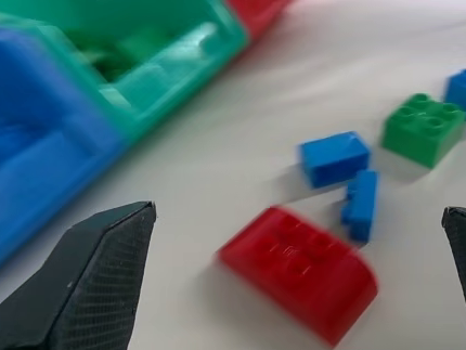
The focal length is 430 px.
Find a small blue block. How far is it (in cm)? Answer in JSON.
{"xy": [360, 206], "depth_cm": 18.9}
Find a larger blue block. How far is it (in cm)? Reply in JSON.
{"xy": [336, 159], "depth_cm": 21.2}
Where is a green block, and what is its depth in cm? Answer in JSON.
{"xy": [423, 128], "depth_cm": 21.6}
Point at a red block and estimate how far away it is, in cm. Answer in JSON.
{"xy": [298, 272], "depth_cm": 16.0}
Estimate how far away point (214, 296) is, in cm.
17.2
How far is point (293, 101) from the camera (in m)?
0.27
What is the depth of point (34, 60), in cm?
19.0
